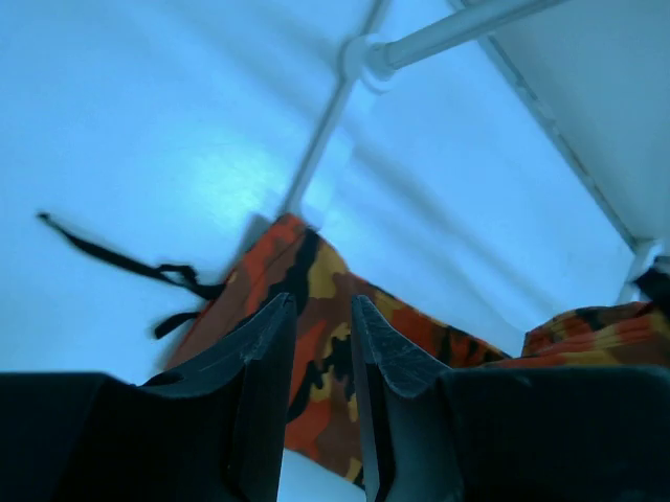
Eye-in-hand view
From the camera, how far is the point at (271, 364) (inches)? around 3.9 in
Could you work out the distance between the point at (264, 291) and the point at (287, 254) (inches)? around 1.5 in
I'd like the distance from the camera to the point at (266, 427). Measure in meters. around 0.092 m
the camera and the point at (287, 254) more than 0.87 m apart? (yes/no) no
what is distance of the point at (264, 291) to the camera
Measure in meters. around 0.370 m
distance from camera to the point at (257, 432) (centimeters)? around 8.2 cm
